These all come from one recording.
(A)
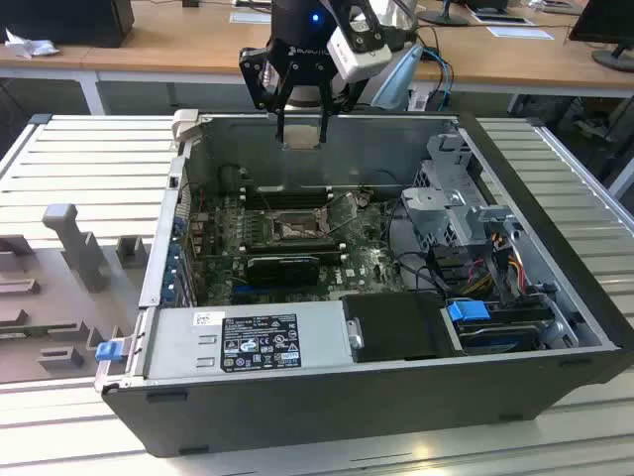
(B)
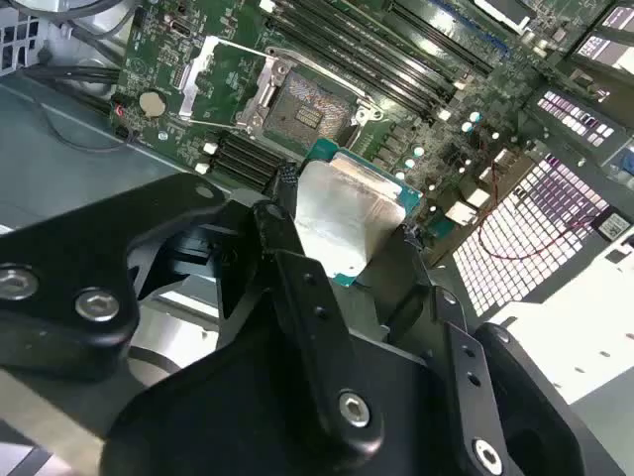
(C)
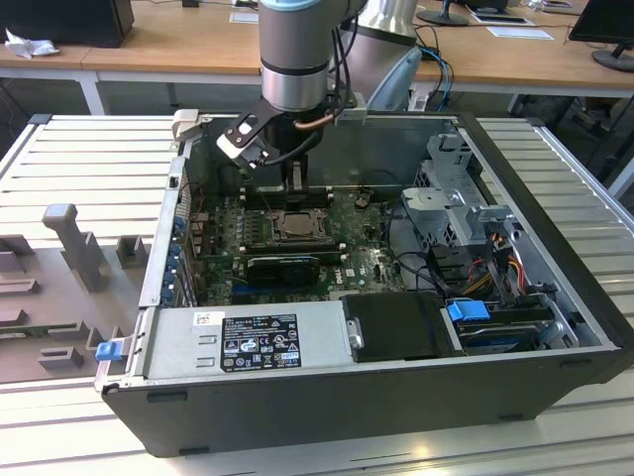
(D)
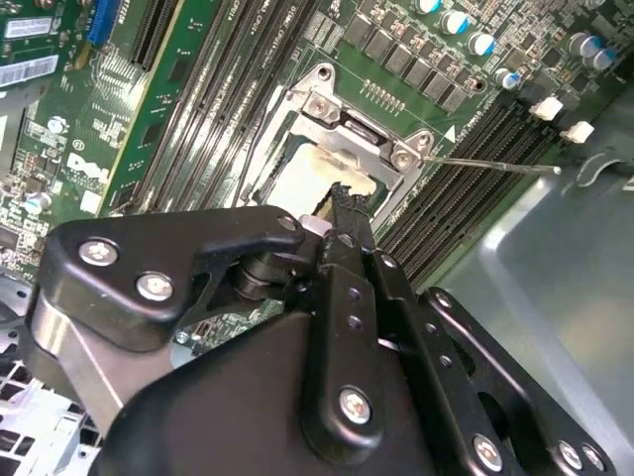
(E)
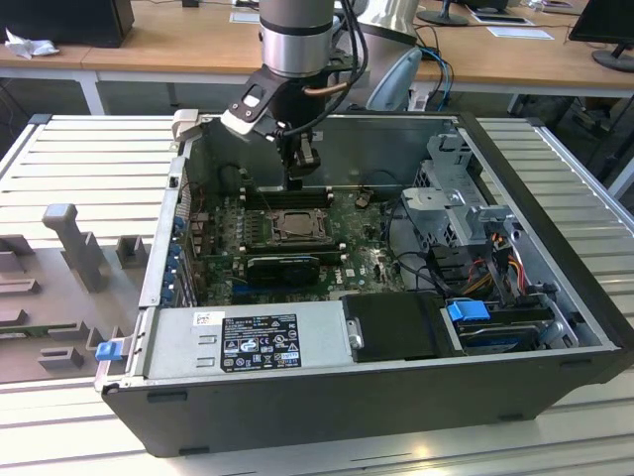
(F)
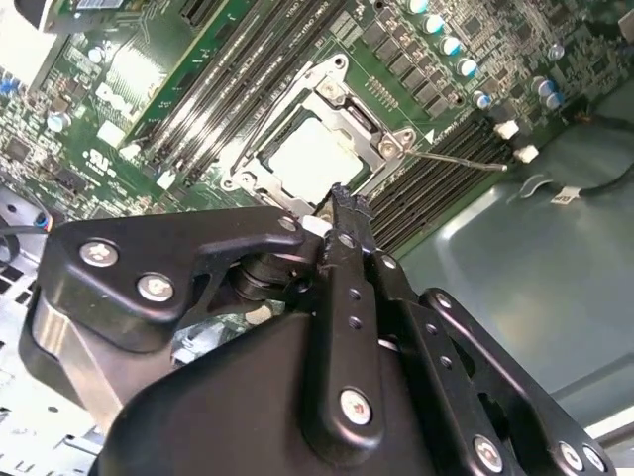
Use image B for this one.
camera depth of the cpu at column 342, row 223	14.8 cm
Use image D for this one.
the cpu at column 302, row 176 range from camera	18.7 cm
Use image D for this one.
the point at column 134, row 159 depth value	16.6 cm
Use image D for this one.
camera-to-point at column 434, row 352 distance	8.5 cm
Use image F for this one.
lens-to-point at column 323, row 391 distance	6.2 cm
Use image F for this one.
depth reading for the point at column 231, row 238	9.5 cm
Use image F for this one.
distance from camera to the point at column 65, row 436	23.7 cm
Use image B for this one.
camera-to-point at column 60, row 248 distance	6.7 cm
